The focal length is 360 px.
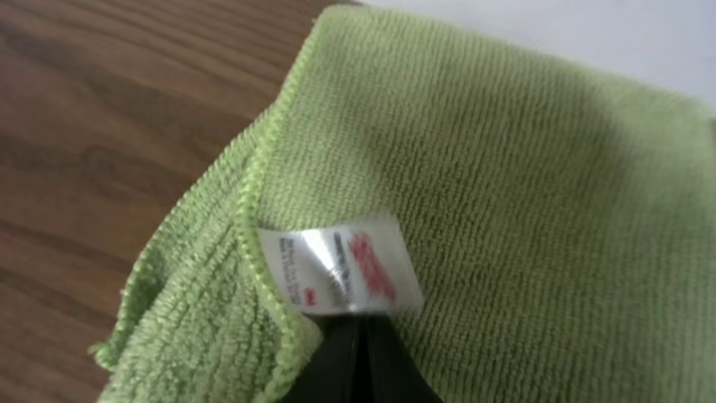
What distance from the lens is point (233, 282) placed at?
0.341 ft

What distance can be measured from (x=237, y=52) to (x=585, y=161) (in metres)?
0.153

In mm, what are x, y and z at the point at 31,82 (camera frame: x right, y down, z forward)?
(-132, -48, 144)

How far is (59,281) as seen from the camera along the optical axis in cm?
11.3

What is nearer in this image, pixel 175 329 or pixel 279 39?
pixel 175 329

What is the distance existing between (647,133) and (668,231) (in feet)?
0.142

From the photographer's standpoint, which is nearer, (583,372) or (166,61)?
(583,372)

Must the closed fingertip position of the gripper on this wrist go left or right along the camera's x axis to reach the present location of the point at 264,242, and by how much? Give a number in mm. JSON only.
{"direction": "left", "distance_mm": 28}

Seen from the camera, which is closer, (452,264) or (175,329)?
(175,329)

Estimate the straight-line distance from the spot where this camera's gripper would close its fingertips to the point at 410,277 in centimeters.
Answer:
3.3

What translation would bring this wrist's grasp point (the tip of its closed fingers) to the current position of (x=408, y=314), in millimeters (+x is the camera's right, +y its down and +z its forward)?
(16, 2, 21)

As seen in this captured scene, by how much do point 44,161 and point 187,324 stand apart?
89mm

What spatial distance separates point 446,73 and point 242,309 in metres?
0.122

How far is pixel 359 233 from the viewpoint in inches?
4.76

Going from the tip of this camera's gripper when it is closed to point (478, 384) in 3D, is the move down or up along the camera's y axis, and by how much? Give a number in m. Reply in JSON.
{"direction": "down", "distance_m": 0.022}

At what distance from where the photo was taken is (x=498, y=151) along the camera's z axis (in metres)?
0.144

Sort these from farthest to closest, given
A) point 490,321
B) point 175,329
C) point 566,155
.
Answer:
point 566,155 > point 490,321 > point 175,329

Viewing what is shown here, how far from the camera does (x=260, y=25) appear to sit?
0.164m

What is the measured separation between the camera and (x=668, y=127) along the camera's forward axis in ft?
0.499

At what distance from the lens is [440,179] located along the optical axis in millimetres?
138

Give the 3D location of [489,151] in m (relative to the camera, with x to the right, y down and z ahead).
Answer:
(0.051, -0.020, 0.144)

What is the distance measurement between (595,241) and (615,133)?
50mm

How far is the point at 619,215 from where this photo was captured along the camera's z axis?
13.8 centimetres

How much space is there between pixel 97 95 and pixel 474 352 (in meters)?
0.169

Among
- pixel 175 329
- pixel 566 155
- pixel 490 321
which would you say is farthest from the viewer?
pixel 566 155

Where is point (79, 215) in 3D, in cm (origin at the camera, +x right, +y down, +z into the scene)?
(-9.5, 0.4, 12.2)

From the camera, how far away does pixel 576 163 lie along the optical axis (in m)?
0.146
